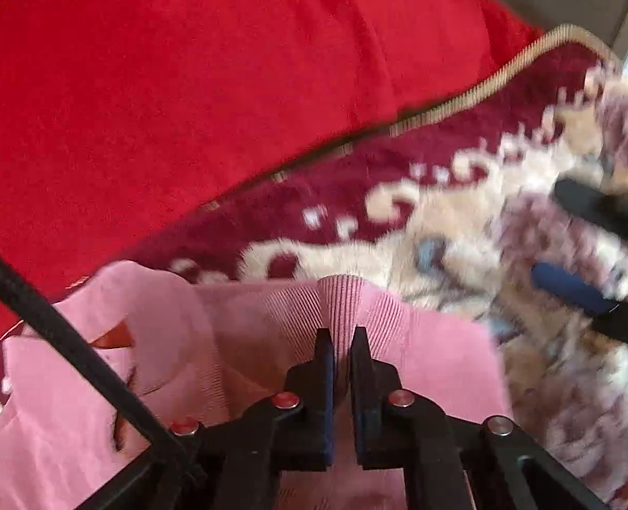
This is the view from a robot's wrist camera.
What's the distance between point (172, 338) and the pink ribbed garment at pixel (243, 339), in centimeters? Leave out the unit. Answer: 3.7
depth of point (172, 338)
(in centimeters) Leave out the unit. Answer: 14.3
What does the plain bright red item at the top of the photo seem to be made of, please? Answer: Soft woven fabric
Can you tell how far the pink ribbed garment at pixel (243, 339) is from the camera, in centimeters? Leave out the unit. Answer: 14.2
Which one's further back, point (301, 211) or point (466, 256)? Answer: point (301, 211)
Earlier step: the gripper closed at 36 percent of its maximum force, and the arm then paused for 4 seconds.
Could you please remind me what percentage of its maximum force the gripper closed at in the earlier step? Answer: The gripper closed at 36 percent of its maximum force.
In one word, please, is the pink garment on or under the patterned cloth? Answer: On
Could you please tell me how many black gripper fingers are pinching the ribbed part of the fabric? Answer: Two black gripper fingers are pinching it.
